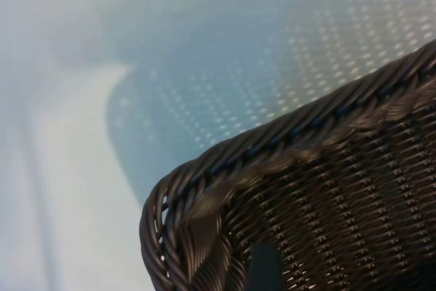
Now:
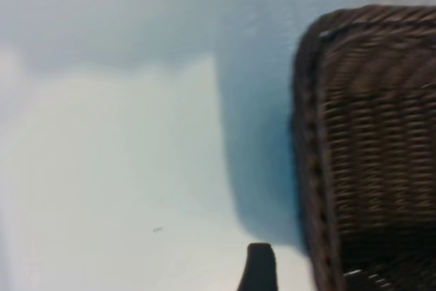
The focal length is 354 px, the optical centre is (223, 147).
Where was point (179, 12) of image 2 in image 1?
out of view
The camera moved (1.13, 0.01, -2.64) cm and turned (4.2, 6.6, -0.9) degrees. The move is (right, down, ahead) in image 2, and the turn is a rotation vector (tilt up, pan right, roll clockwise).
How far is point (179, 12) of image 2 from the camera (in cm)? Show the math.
Match in image 1: out of view, so can't triangulate
Estimated depth ≈ 36.0 cm
